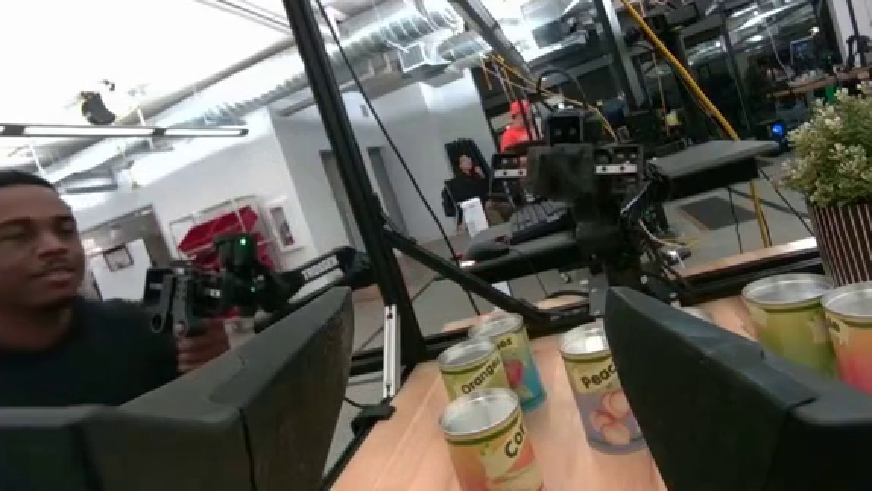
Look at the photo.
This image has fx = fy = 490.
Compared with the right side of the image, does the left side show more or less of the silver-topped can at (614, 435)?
less

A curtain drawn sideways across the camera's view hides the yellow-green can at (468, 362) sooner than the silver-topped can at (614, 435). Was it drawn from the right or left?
left

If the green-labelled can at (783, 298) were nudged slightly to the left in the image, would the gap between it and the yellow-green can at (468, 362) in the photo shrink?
yes

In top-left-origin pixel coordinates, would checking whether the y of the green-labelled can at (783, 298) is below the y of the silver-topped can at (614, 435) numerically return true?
yes

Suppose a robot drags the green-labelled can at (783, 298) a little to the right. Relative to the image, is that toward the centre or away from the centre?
away from the centre

